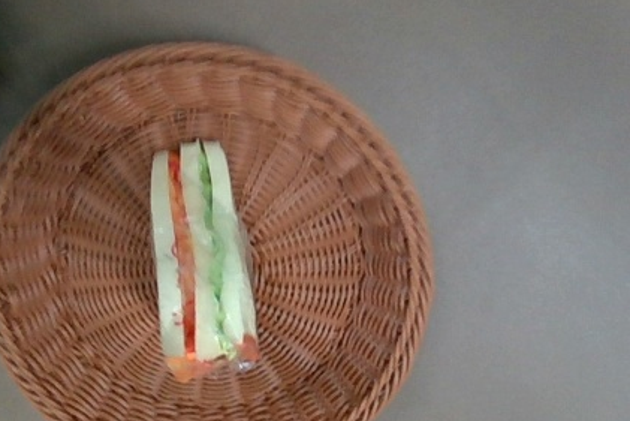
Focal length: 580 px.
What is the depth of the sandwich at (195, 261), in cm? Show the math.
True size ≈ 5.2 cm
Opposite edges: (156, 266), (245, 255)
Size in the image = √((245 − 156)² + (266 − 255)²) = 90 px
Depth = focal length × true size ÷ size in the image = 580 × 5.2 ÷ 90 = 33.5 cm
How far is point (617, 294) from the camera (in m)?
0.41
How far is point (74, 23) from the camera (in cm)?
37.9
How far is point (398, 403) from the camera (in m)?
0.44
